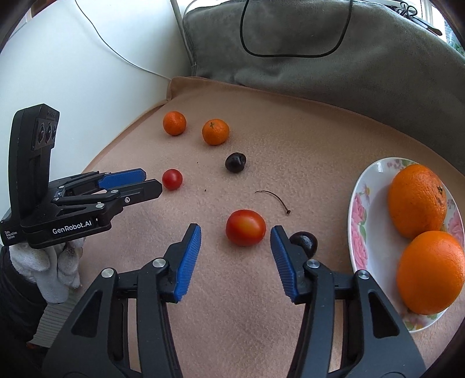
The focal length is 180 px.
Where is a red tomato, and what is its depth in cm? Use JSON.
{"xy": [246, 227], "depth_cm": 13.9}
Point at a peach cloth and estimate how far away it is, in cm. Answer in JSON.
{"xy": [236, 324], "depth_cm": 10.8}
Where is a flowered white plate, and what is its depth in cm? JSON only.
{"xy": [377, 246], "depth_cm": 11.4}
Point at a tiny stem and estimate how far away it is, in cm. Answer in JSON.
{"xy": [288, 211], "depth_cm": 16.1}
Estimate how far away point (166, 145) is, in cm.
26.9
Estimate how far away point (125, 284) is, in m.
0.061
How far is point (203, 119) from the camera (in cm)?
29.3
